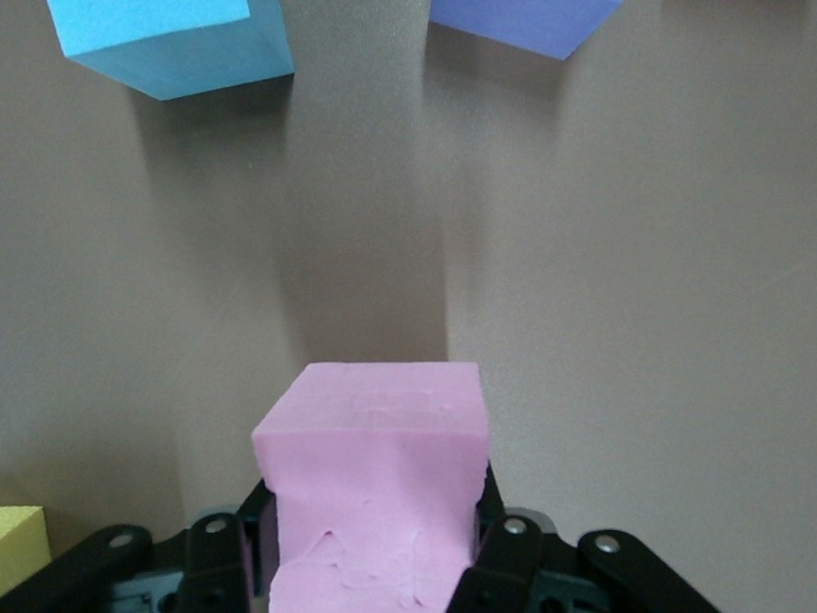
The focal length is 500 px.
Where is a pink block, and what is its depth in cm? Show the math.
Location: (373, 450)
Opposite edges: (268, 487), (481, 487)
Apparent span = 481 - 268 = 213 px
Real span ≈ 5.7 cm
Distance from the camera = focal length × real span / apparent span = 500 × 5.7 / 213 = 13.4 cm
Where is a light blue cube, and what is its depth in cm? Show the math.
Location: (169, 47)
Opposite edges: (63, 49), (289, 49)
Apparent span = 289 - 63 = 226 px
Real span ≈ 7.7 cm
Distance from the camera = focal length × real span / apparent span = 500 × 7.7 / 226 = 17.0 cm
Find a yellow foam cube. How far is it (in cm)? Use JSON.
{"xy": [23, 542], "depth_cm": 23.8}
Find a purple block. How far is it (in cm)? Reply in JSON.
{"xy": [552, 28], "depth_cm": 18.3}
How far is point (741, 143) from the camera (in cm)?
21.6
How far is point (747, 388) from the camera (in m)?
0.24
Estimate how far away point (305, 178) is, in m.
0.22
